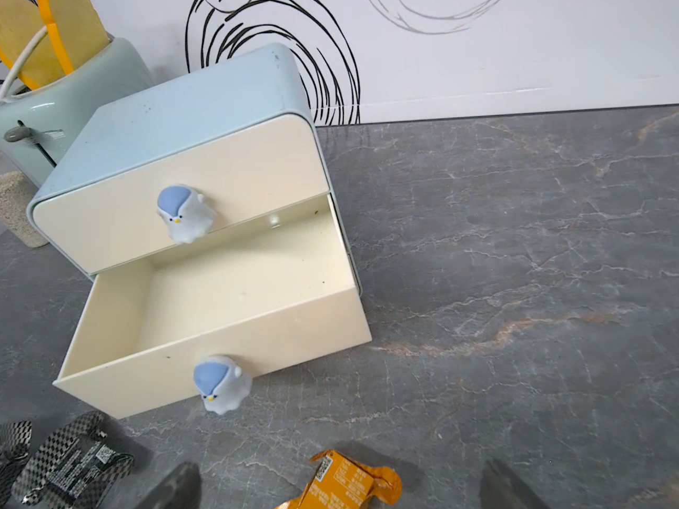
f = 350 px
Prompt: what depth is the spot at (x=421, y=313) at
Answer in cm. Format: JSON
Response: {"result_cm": 28.4}

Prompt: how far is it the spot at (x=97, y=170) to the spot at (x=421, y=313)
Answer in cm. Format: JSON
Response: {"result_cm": 23.7}

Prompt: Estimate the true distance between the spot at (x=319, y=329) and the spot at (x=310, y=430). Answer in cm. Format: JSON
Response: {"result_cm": 8.8}

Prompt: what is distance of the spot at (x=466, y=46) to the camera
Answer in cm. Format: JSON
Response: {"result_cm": 46.1}

